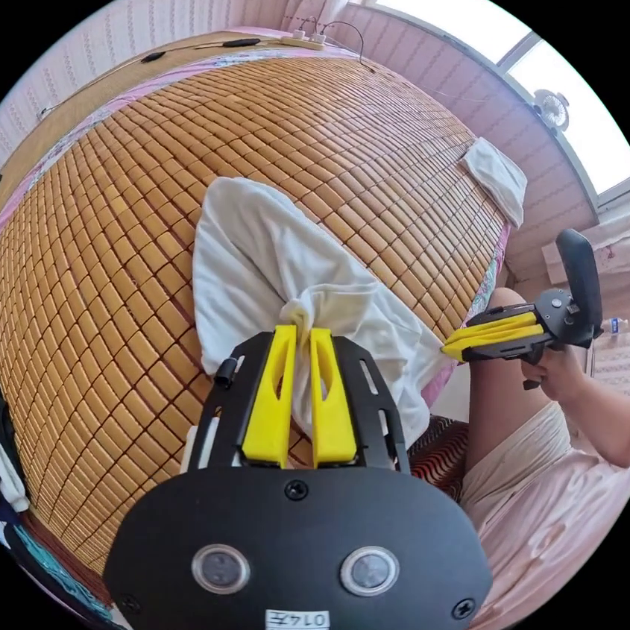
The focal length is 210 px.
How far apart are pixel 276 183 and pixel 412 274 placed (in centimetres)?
21.2

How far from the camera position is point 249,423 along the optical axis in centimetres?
6.5

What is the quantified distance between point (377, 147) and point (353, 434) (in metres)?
0.436

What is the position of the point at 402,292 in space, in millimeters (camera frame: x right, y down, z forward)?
(108, -28, 245)

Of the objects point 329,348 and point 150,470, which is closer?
point 329,348

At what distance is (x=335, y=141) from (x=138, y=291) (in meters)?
0.365

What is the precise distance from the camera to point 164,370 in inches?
6.58

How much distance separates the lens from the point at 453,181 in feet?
1.146

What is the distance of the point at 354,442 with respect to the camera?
62mm

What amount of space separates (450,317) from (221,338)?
0.956 ft

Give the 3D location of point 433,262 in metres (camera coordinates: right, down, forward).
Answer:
(0.172, -0.077, 0.272)

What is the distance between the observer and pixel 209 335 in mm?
179

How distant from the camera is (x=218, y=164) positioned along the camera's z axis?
226 millimetres

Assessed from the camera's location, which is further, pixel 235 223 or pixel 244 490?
pixel 235 223

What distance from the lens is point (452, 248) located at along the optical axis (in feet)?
0.962

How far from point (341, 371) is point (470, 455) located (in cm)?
37.8

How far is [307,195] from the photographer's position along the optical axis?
242 millimetres

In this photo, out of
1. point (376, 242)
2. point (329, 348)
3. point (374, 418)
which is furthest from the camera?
point (376, 242)

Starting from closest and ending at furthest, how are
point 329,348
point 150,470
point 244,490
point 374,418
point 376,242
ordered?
point 244,490, point 374,418, point 329,348, point 150,470, point 376,242

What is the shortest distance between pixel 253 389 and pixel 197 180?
0.915ft

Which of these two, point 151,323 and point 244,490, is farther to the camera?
point 151,323

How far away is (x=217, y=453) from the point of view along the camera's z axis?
0.053 m

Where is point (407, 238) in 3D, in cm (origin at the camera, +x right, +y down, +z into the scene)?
(12.9, -10.7, 26.7)
